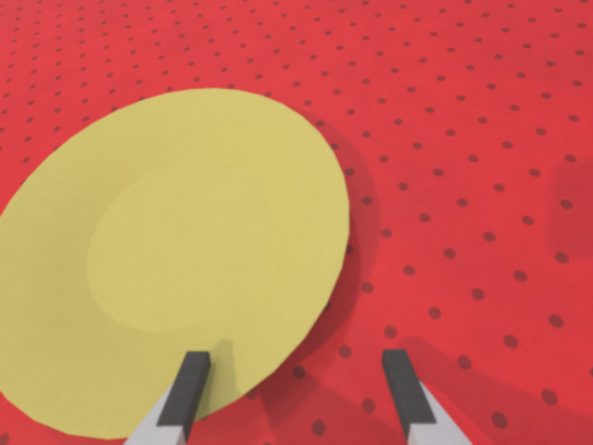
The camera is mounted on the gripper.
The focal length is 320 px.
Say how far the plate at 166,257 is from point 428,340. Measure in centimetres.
12.5 centimetres
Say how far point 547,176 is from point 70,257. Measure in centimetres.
24.2 centimetres
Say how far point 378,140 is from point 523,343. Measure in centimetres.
11.8 centimetres
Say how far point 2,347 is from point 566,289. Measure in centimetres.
23.1 centimetres
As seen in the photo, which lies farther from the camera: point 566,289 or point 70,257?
point 70,257
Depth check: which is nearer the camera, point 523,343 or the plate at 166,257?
point 523,343
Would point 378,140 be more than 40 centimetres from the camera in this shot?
no
